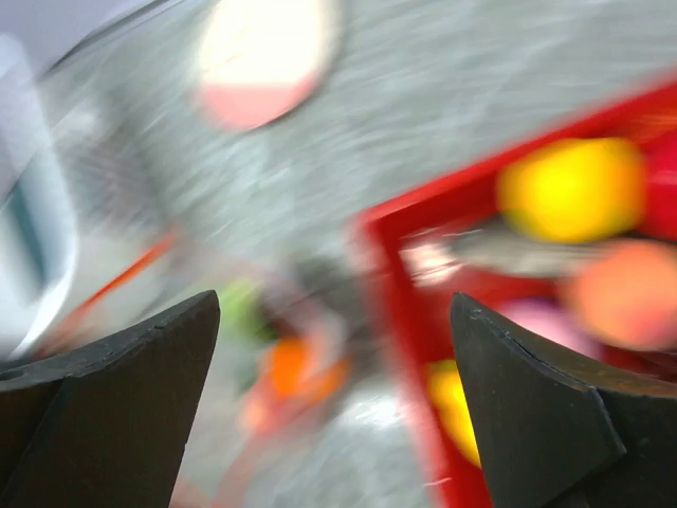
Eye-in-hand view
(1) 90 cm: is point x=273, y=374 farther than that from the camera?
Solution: no
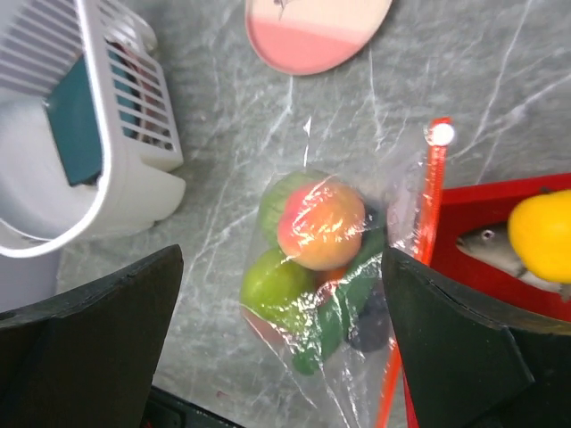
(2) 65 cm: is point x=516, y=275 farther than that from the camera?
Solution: no
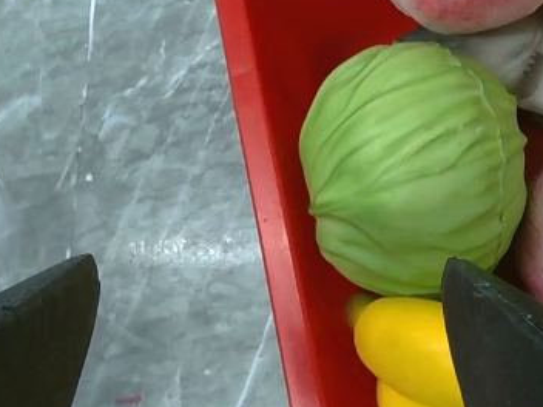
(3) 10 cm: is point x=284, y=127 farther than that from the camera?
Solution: yes
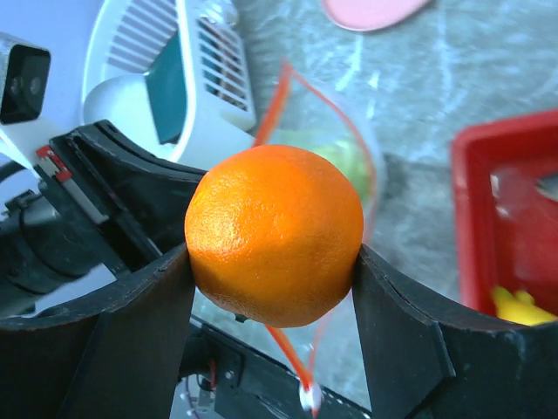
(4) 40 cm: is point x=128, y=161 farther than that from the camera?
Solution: no
